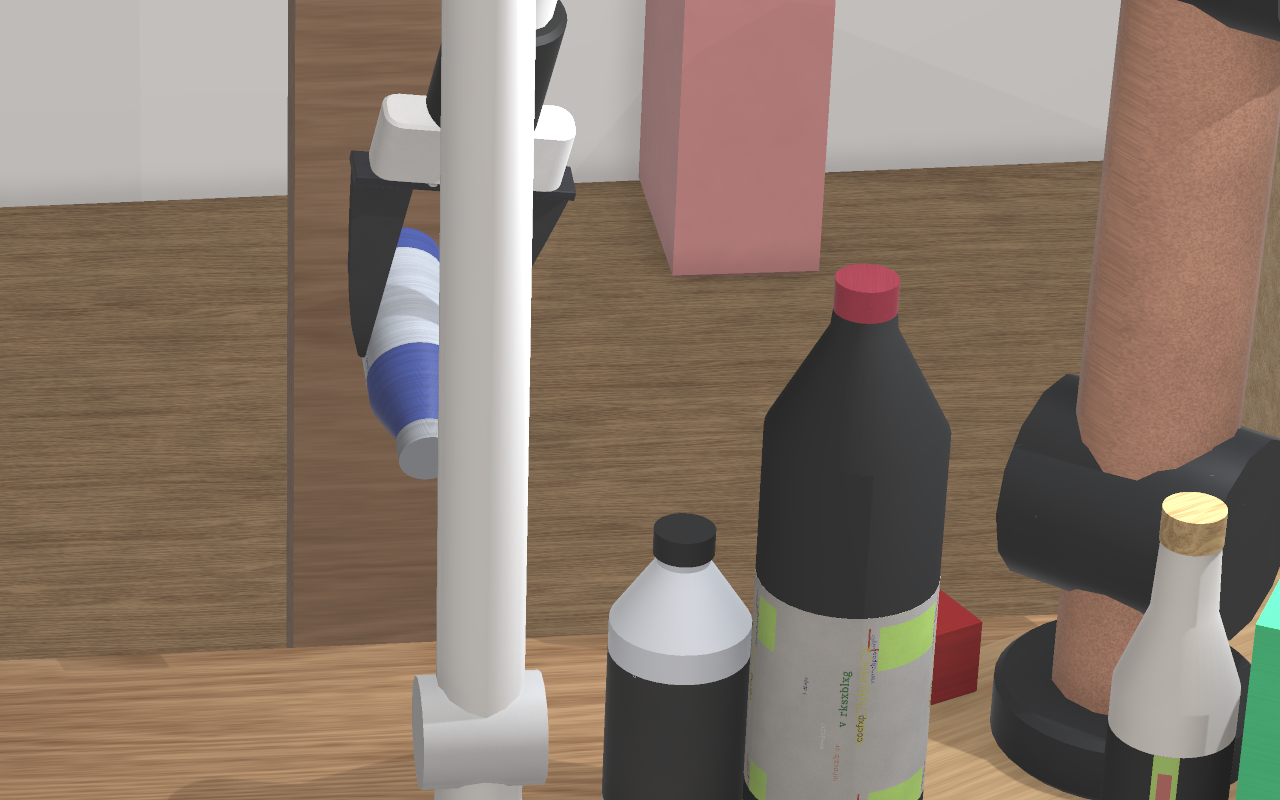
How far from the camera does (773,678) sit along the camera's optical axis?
7.236 feet

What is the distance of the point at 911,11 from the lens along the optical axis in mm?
5009

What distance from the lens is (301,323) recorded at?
11.851 feet

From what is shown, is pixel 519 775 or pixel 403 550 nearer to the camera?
pixel 519 775

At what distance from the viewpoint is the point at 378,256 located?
7.526 feet

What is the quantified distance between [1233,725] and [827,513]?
21.4 cm

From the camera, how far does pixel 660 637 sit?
87.29 inches

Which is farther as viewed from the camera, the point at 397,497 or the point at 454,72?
the point at 397,497

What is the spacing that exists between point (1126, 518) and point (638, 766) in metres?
0.267

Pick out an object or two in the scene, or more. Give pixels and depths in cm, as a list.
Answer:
- bottle [848,562]: 215.8 cm

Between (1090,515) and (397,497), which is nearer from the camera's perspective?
(1090,515)

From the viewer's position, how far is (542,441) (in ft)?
14.798

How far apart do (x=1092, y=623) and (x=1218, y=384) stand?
146 mm

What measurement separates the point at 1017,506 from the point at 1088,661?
0.091 meters

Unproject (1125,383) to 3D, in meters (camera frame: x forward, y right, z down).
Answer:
(2.254, 0.236, -0.008)

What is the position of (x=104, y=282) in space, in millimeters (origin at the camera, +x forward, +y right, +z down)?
(4779, -551, -121)

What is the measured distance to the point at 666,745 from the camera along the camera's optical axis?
2.239 meters

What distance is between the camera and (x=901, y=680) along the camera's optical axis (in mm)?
2198
